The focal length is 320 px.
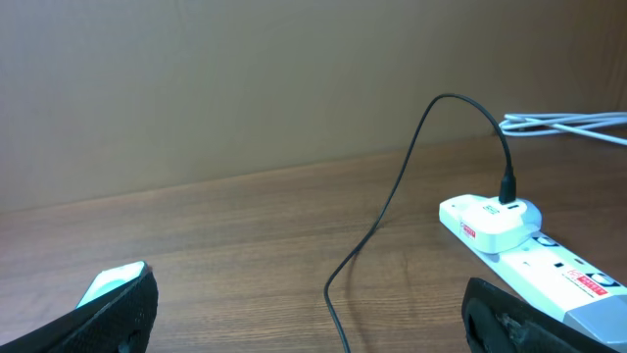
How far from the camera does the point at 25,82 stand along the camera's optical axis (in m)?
0.58

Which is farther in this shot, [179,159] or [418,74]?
[179,159]

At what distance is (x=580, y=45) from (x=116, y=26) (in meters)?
0.79

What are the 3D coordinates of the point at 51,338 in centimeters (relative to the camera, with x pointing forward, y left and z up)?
(5.9, 4.8, -3.1)

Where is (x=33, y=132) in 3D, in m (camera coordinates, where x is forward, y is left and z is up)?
(0.628, 0.553, 0.085)

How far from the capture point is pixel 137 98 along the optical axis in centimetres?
59.1

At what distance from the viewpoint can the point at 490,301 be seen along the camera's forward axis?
0.265 ft

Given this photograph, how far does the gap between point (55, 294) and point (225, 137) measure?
1.157 feet

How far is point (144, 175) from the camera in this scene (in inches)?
26.04

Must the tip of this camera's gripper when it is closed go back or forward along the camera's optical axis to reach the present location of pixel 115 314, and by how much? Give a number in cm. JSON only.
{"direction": "back", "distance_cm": 2.0}

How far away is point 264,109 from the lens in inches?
23.31

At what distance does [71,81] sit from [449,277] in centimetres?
69.5

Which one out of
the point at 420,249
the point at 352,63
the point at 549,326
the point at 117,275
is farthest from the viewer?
the point at 352,63

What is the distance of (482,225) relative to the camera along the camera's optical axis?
0.978 ft

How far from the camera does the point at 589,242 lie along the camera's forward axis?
0.32m

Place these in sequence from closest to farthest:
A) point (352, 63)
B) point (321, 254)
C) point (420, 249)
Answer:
point (420, 249) → point (321, 254) → point (352, 63)

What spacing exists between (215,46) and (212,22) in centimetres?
3.9

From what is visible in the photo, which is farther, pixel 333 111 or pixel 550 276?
pixel 333 111

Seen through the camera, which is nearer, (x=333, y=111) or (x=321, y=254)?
(x=321, y=254)

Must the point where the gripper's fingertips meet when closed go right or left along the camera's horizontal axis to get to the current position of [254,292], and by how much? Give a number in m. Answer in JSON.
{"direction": "left", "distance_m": 0.062}

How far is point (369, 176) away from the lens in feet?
1.75

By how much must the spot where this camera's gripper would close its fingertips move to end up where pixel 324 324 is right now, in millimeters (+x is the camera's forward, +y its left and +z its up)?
(199, -13, -103)

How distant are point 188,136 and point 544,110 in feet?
2.19

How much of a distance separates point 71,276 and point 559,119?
2.633ft

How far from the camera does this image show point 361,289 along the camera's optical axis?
0.32m

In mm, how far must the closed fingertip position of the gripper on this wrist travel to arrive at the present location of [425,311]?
234

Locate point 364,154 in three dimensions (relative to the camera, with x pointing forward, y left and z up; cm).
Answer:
(62.0, -10.6, 4.1)
